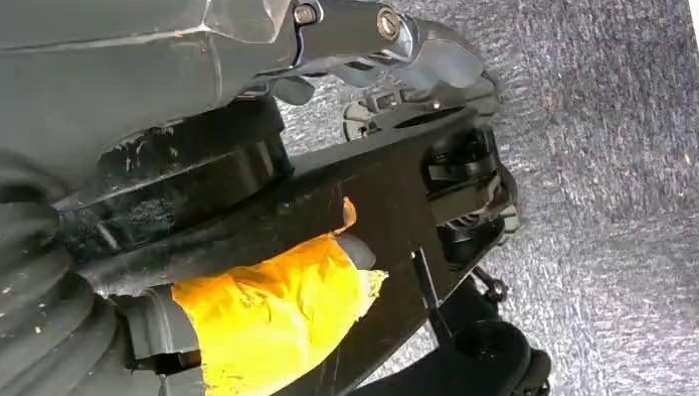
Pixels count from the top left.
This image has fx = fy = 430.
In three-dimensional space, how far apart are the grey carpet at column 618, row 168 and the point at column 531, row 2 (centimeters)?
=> 14.9 centimeters
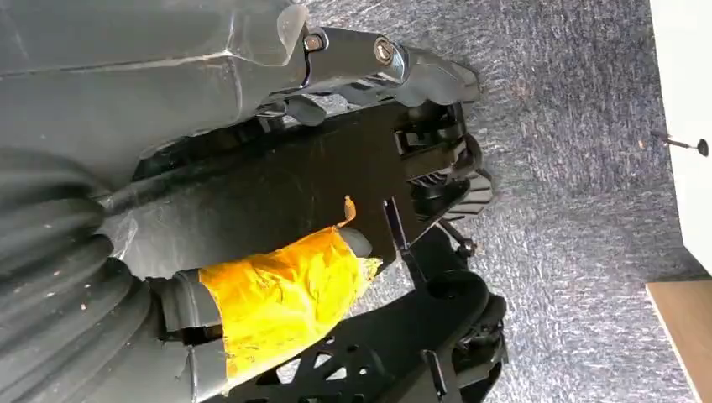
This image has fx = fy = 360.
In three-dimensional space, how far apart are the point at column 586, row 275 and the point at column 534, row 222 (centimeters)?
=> 7.7 centimeters
